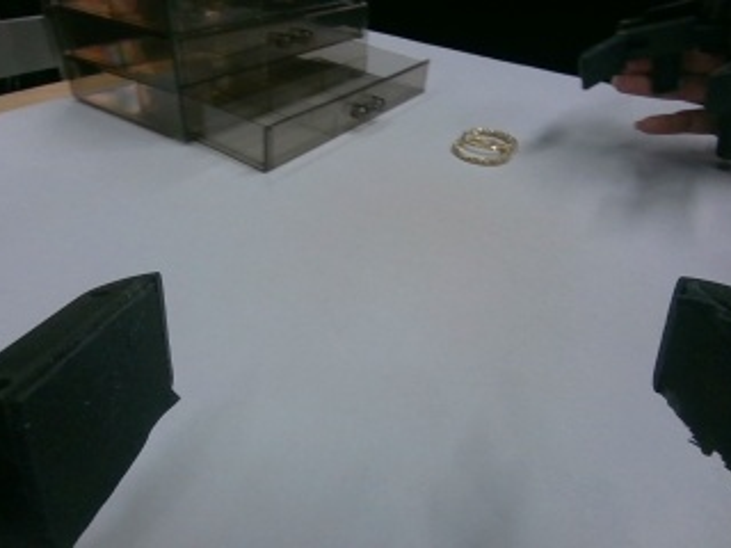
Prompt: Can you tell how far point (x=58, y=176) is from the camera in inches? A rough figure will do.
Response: about 12in

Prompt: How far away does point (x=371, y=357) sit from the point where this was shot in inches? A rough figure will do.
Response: about 8in

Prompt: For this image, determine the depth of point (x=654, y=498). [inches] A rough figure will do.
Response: about 6in

